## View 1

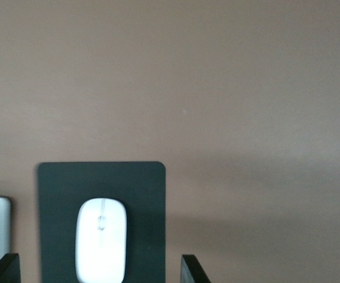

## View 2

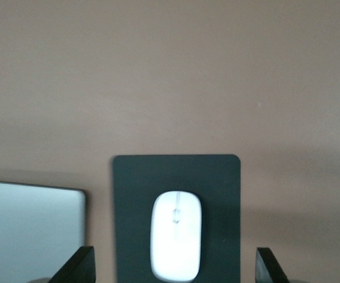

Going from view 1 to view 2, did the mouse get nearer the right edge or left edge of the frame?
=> right edge
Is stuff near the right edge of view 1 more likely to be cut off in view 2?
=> yes
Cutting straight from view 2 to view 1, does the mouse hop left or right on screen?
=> left
